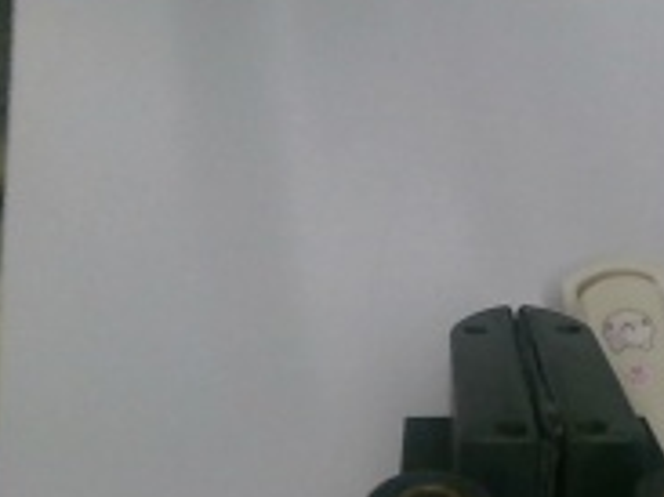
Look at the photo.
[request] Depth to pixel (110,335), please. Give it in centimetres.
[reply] 13.5 cm.
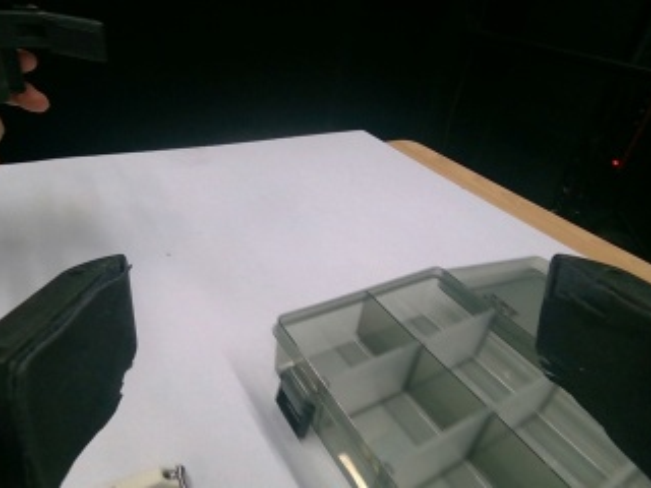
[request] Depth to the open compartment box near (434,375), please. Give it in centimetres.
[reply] 24.3 cm.
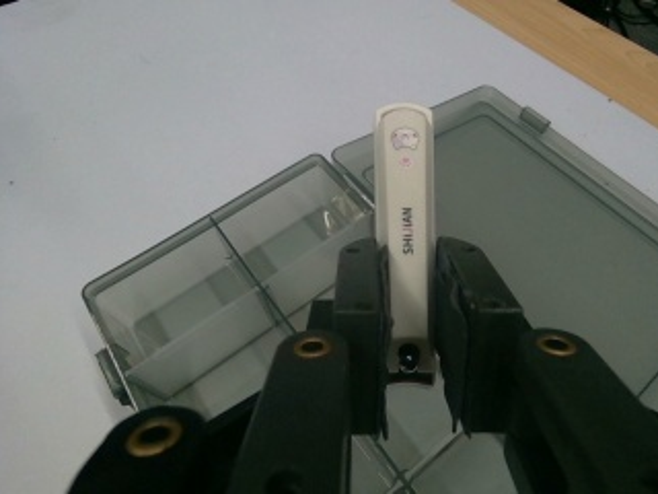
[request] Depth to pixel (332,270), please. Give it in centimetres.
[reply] 22.9 cm.
